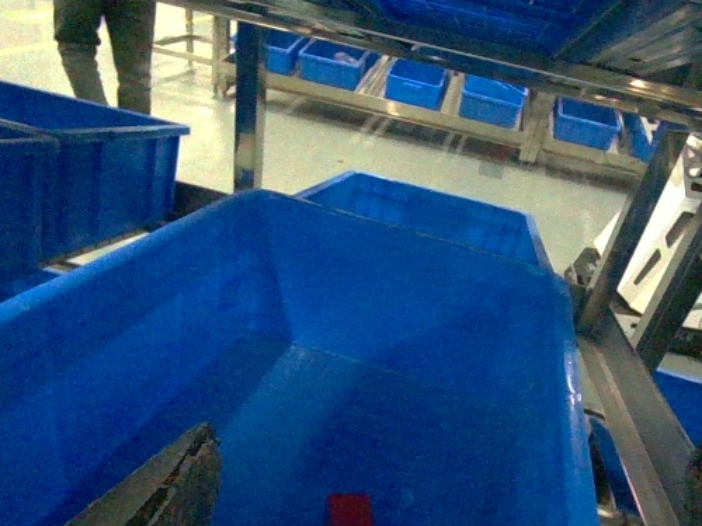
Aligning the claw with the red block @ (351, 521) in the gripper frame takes 4.7 centimetres left and 25.0 centimetres down.
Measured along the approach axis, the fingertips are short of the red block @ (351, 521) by 19.4 centimetres.
